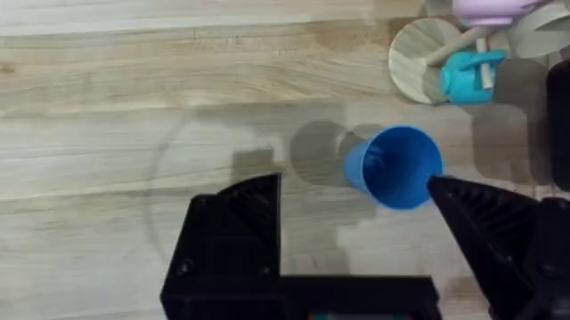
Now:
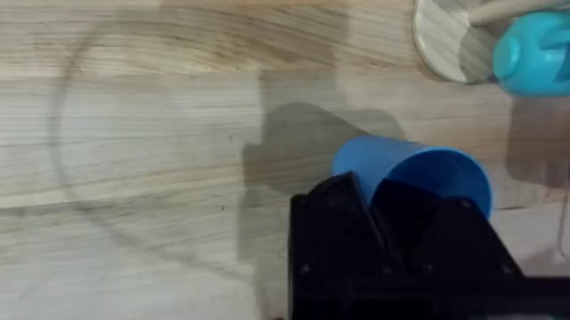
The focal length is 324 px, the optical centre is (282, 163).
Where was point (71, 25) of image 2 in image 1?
[176, 77]
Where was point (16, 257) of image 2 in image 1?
[127, 225]
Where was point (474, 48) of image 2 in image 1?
[432, 80]
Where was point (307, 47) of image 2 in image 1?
[318, 85]
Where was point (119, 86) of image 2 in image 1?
[201, 112]
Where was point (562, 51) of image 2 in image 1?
[472, 71]
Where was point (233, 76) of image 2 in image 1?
[271, 104]
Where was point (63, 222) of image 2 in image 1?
[159, 201]
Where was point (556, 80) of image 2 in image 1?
[474, 90]
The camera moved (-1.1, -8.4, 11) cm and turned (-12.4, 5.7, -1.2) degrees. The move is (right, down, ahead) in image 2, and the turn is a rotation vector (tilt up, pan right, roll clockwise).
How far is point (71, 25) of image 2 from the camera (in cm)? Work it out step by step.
Match in image 1: (176, 77)
Lens distortion: small
Corrected for the turn = (176, 77) rotated by (12.4, -5.7, 1.2) degrees = (130, -13)
Shift in x = 130 - 71 = 59 px
Pixels from centre = 130 - 282 = -152 px
Depth = (focal length * move right - pixels from centre * move ahead) / shift = (324 * (-1.1) - (-152) * 11) / 59 = (-356.4 - (-1672)) / 59 = 1315.6 / 59 = 22.3 cm
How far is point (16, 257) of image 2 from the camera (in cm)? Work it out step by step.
Match in image 1: (127, 225)
Lens distortion: small
Corrected for the turn = (127, 225) rotated by (12.4, -5.7, 1.2) degrees = (88, 152)
Shift in y = 152 - 257 = -105 px
Pixels from centre = 152 - 163 = -11 px
Depth = (focal length * move down - pixels from centre * move ahead) / shift = (324 * (-8.4) - (-11) * 11) / (-105) = (-2721.6 - (-121)) / (-105) = -2600.6 / (-105) = 24.8 cm
